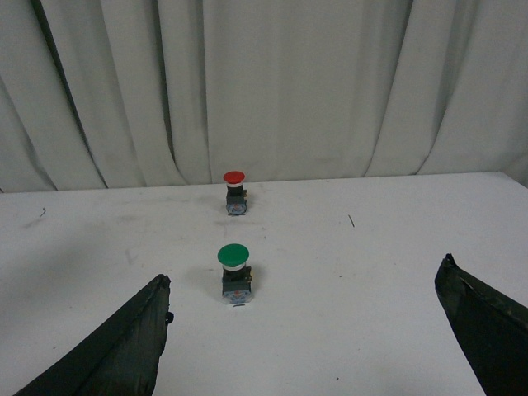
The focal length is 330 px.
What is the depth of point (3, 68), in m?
0.548
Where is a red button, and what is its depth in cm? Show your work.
Position in the image: (233, 177)
Edges: (223, 177), (244, 177)
Size in the image = 244 - 223 = 21 px
Actual size ~ 3.6 cm
Distance from the camera = focal length * actual size / size in the image = 330 * 3.6 / 21 = 56.6 cm
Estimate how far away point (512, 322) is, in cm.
6.9
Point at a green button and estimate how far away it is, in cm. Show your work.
Position in the image: (233, 255)
Edges: (218, 255), (248, 255)
Size in the image = 248 - 218 = 30 px
Actual size ~ 3.6 cm
Distance from the camera = focal length * actual size / size in the image = 330 * 3.6 / 30 = 39.6 cm
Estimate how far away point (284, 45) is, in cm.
54.5
